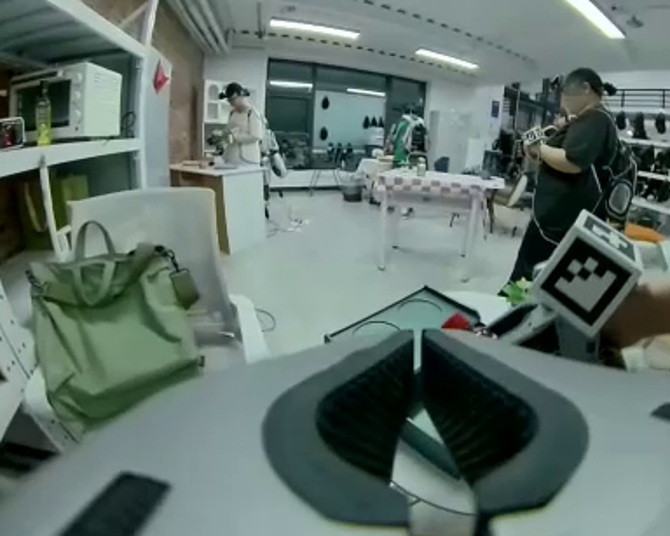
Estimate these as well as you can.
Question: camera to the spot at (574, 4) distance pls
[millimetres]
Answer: About 809 millimetres.

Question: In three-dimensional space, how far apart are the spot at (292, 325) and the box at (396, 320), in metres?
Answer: About 1.222 metres.

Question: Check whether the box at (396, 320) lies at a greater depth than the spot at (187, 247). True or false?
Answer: False.

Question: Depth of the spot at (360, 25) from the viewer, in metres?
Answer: About 2.705 metres.

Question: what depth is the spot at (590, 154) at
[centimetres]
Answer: About 61.1 centimetres.

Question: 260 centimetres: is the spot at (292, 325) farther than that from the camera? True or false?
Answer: False.

